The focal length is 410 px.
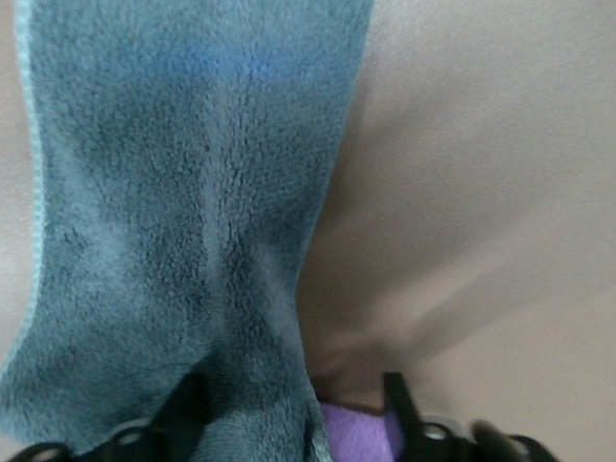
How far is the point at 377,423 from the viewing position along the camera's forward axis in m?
0.179

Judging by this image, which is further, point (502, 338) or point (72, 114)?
point (502, 338)

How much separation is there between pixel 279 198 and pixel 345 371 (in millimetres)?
87

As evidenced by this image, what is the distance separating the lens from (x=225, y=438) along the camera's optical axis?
0.503ft

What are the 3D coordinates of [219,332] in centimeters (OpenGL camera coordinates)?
(-3.1, -3.6, -14.3)

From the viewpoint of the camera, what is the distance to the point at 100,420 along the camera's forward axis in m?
0.150

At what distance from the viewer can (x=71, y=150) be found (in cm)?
12.2

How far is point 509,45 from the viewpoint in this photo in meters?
0.123

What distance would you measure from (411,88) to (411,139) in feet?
0.052

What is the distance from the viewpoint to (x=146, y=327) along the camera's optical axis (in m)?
0.143

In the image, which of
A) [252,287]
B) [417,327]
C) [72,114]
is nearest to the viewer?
[72,114]

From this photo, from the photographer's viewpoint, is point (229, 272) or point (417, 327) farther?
point (417, 327)

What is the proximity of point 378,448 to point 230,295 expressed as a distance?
0.098 meters

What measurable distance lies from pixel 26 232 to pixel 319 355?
0.121m

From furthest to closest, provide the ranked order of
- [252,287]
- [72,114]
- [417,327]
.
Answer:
[417,327], [252,287], [72,114]

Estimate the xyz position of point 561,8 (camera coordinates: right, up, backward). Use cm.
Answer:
(7.6, 6.6, -11.9)

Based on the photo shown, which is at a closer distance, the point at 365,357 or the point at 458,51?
the point at 458,51

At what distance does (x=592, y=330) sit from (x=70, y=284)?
0.203 meters

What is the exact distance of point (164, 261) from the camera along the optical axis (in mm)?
136

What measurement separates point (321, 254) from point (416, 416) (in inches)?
2.50

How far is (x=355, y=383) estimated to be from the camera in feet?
0.583

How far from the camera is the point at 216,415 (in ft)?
0.501

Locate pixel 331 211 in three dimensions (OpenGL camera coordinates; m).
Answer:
(0.008, 0.007, -0.146)
